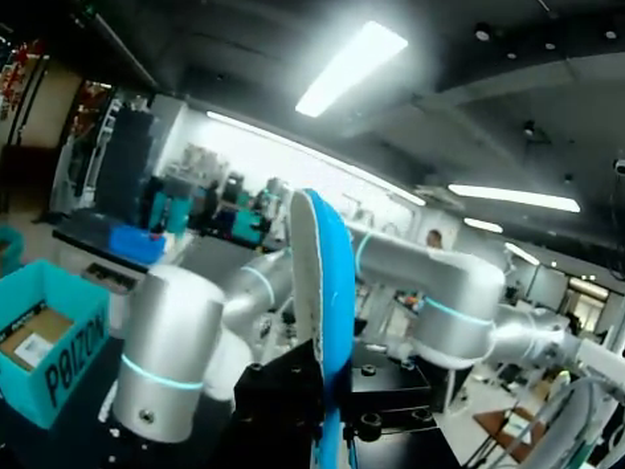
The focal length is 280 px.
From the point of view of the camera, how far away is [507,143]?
3171 mm

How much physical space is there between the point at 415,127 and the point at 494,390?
173.43 inches

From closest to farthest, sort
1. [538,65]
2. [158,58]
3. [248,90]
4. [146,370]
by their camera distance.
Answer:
[146,370]
[538,65]
[158,58]
[248,90]

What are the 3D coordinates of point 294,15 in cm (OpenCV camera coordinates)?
(-23.9, -225.5, 222.6)

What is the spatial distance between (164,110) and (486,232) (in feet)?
27.762

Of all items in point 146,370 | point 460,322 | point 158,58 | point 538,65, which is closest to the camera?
point 146,370

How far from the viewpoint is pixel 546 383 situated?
8.977ft

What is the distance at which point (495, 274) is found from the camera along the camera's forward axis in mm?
374

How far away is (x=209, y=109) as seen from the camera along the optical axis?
5.467m

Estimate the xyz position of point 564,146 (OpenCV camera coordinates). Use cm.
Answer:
(348.6, -130.0, 257.7)

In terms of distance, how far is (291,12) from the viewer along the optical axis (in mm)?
2186

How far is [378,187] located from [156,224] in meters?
5.649

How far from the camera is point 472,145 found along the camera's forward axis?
4025mm

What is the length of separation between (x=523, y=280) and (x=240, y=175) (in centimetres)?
771.0

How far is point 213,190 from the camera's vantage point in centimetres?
571.4

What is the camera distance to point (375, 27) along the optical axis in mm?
1317

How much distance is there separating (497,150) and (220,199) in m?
5.423

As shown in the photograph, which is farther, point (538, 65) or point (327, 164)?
point (327, 164)

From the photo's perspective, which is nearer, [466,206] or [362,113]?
[362,113]

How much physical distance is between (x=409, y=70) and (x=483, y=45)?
1066mm

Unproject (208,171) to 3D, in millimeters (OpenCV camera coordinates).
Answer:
(-2358, -1420, 5919)

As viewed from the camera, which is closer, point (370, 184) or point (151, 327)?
point (151, 327)

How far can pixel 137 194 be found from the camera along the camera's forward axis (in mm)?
1550
